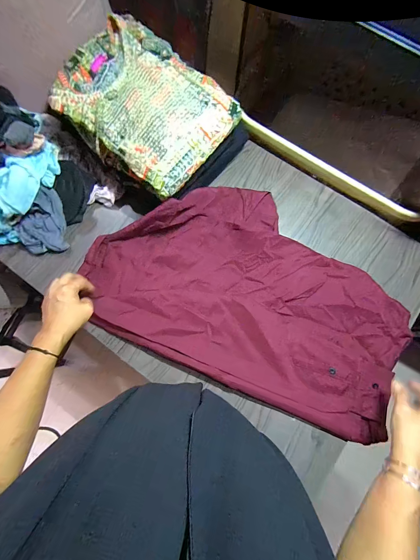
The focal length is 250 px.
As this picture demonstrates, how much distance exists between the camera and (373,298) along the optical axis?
51.8 cm

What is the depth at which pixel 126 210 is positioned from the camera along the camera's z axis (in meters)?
0.577

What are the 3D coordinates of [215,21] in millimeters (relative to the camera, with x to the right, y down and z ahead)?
(12, -614, 585)

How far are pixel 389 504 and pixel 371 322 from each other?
0.978 feet

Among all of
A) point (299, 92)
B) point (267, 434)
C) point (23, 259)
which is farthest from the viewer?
point (299, 92)

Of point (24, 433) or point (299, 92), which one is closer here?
point (24, 433)

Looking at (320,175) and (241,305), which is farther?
(320,175)

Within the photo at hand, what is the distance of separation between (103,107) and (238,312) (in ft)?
1.511

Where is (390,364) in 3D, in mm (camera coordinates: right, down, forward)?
(376, 176, 521)

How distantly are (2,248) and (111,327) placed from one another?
31.7 centimetres

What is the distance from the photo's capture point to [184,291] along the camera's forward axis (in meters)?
0.528

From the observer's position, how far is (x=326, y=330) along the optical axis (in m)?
0.523

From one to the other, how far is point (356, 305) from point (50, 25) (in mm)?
781

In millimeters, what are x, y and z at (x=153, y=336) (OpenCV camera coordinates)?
(-115, 114, 499)

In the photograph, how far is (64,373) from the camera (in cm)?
121.1

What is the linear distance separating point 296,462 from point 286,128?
840 millimetres

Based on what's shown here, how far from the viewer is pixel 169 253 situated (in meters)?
0.556

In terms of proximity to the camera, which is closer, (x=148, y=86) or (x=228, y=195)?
(x=148, y=86)

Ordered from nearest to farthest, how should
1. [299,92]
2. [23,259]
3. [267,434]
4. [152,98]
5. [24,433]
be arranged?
[24,433] < [152,98] < [267,434] < [23,259] < [299,92]

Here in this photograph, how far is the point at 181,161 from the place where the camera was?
45.6cm

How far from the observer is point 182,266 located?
551mm

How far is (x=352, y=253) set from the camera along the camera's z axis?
56.7 cm

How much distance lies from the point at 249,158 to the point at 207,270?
0.305 meters
